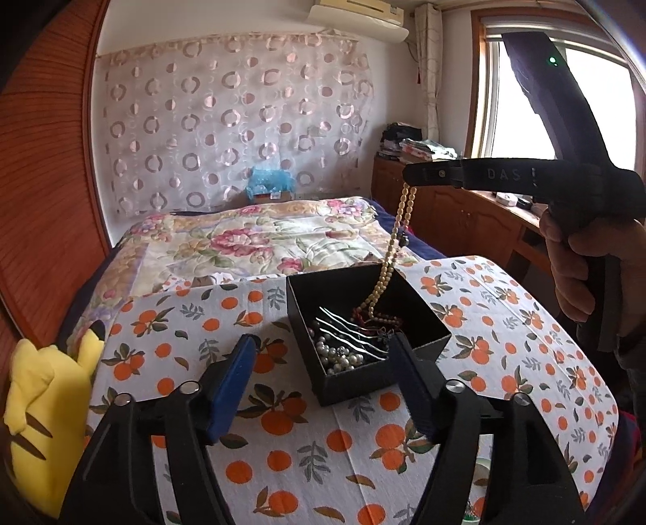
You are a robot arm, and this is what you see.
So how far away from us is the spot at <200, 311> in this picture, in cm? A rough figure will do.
28 centimetres.
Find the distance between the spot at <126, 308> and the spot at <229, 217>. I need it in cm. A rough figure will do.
104 centimetres.
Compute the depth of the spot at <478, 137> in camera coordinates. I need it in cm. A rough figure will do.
147 centimetres.
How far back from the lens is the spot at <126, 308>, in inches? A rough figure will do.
10 inches.
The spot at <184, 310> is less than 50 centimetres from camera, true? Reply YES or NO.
YES.
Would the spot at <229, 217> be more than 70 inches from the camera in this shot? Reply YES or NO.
NO.
